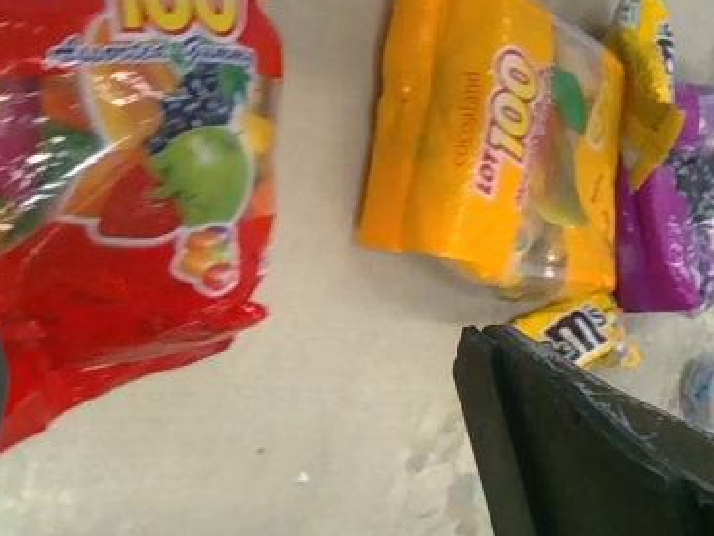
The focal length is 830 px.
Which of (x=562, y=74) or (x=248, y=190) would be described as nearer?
(x=248, y=190)

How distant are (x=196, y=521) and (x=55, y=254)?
15.8 cm

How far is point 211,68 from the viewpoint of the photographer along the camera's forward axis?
251mm

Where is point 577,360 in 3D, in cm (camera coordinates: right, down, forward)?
(12.5, 5.2, 49.8)

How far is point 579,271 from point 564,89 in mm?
95

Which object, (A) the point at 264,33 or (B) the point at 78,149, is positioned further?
(A) the point at 264,33

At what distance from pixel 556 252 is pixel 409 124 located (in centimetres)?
10.4

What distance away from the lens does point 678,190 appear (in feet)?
1.755

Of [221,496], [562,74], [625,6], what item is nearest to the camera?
[221,496]

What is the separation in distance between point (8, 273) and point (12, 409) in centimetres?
4.9

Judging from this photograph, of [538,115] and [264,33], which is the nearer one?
[264,33]

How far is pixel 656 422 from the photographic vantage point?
0.102 metres

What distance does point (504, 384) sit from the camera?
133mm

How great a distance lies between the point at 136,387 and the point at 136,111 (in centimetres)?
14.1

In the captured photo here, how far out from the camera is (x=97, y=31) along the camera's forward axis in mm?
228

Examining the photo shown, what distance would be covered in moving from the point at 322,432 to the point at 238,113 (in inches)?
7.73

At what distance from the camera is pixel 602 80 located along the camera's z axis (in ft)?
1.436

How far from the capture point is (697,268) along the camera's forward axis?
53.9 cm

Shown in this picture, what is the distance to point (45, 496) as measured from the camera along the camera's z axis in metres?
0.314

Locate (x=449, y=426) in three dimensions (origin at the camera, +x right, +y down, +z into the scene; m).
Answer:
(0.050, 0.087, 0.476)

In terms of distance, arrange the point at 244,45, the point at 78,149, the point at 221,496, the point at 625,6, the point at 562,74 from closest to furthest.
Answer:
the point at 78,149 < the point at 244,45 < the point at 221,496 < the point at 562,74 < the point at 625,6

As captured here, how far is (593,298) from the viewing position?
0.522 m

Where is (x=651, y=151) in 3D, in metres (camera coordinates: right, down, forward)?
(0.161, -0.065, 0.472)
